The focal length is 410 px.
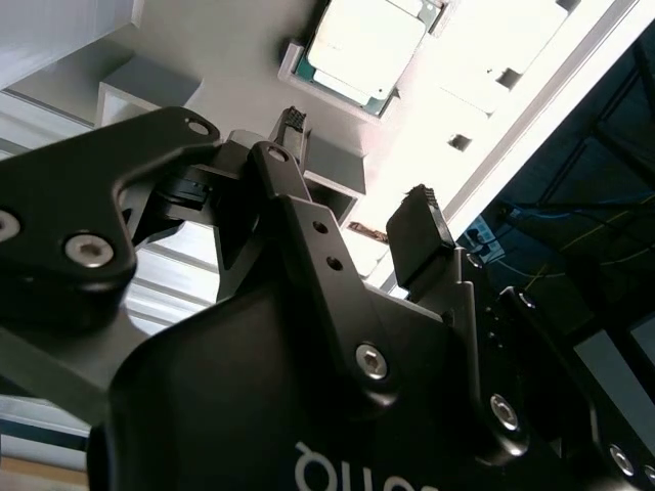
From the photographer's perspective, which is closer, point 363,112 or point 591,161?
point 363,112

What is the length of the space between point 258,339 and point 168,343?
0.050ft

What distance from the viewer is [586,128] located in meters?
1.054

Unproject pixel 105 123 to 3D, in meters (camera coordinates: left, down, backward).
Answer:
(0.099, -0.054, -0.181)

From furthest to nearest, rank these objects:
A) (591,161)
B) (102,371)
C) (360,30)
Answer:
(591,161), (360,30), (102,371)

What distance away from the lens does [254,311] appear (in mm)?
75

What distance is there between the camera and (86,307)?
62 millimetres

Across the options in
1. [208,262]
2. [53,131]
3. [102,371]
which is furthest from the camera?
[208,262]

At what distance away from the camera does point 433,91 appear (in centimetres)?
21.2

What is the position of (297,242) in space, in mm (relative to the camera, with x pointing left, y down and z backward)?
(6, 0, -85)

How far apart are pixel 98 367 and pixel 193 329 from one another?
15 millimetres

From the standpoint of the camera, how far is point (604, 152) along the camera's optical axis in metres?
1.102

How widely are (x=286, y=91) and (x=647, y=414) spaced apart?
165.7cm

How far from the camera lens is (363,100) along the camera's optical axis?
19.6cm

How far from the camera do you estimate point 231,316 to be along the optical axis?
72 millimetres

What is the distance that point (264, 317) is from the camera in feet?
0.248

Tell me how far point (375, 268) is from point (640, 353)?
108.7 cm

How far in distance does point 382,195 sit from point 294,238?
0.175 metres

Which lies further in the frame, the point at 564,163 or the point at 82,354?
the point at 564,163

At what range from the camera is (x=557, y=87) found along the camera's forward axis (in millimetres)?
209

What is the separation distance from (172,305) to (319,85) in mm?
217

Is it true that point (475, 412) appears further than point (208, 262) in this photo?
No

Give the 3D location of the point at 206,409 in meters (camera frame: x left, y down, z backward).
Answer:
(0.017, 0.023, -0.057)
